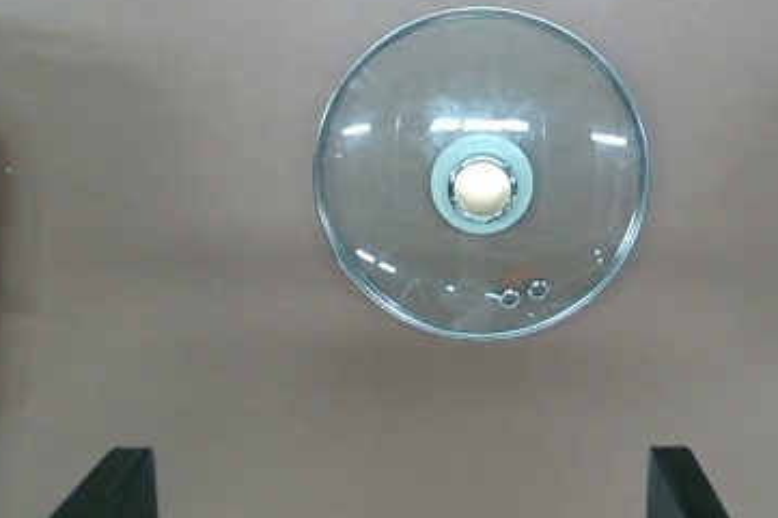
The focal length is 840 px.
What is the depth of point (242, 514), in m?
0.628
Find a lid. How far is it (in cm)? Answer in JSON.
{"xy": [481, 145], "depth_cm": 57.5}
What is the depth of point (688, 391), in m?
0.613
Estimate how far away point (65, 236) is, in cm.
61.2
